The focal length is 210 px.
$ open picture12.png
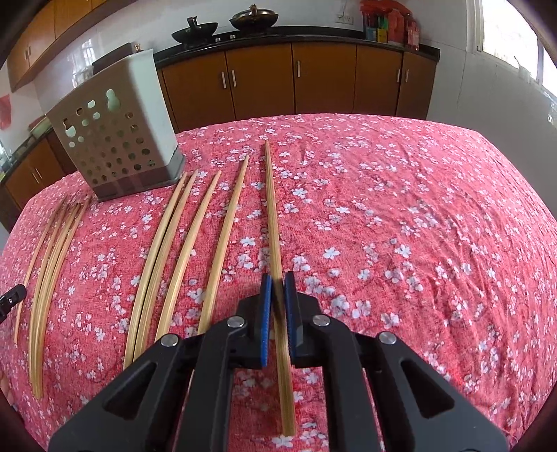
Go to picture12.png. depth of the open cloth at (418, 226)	15.4 cm
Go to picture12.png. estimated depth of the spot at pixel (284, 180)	19.9 cm
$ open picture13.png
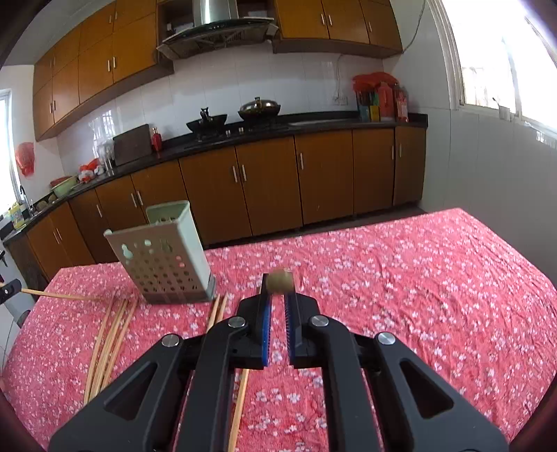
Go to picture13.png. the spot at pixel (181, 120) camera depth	160.0 cm
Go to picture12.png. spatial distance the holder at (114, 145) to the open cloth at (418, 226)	29.5 cm
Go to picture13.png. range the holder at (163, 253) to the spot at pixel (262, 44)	199.8 cm
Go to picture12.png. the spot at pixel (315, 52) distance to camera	95.4 cm
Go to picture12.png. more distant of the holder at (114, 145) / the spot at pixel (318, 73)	the spot at pixel (318, 73)
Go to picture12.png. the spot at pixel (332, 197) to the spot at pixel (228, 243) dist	9.5 cm
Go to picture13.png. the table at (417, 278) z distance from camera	28.5 cm
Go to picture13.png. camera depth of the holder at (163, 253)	25.5 cm
